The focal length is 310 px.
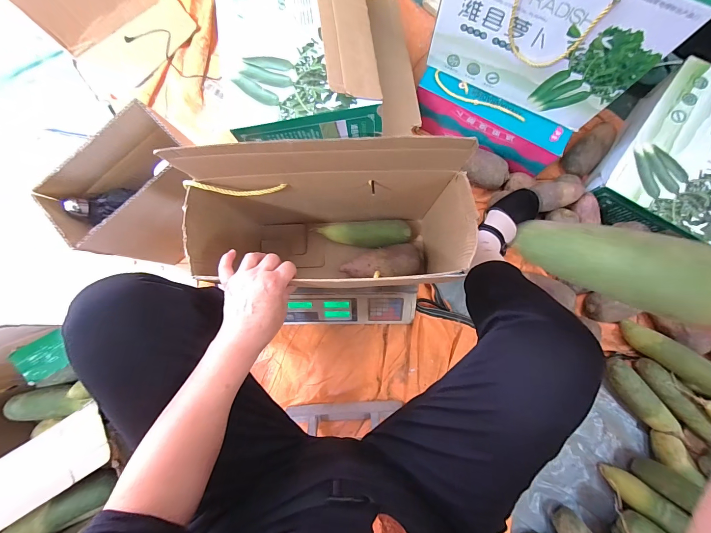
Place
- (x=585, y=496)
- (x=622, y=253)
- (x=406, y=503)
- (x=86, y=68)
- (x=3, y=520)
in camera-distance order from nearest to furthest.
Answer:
(x=622, y=253) < (x=406, y=503) < (x=3, y=520) < (x=585, y=496) < (x=86, y=68)

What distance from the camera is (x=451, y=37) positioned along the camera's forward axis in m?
0.60

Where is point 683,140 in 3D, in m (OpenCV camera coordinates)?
(0.681, -0.262, 0.643)

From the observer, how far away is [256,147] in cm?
32.7

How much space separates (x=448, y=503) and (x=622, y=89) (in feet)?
2.28

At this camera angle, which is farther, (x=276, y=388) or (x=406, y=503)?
(x=276, y=388)

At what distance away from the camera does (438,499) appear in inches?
14.16

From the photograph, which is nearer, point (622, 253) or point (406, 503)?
point (622, 253)

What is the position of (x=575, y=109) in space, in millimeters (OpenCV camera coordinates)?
(429, -306, 606)

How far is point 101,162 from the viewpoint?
602mm

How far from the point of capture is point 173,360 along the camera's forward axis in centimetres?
38.5

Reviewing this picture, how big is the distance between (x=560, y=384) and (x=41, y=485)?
0.73 meters

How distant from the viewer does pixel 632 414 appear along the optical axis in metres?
0.70

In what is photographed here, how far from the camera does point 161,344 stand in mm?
380

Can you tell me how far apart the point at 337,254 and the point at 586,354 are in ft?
1.48

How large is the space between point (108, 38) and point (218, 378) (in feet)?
3.57

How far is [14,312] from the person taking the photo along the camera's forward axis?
91.6 centimetres

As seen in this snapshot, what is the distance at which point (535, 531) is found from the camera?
68.0cm

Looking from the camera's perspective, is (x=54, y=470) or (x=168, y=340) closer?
(x=168, y=340)

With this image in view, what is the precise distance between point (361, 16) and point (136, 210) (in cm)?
52.3

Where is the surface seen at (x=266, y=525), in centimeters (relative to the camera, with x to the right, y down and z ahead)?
(-9.0, 26.3, 31.5)

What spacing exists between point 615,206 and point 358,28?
25.41 inches

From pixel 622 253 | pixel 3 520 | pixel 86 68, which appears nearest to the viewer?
pixel 622 253
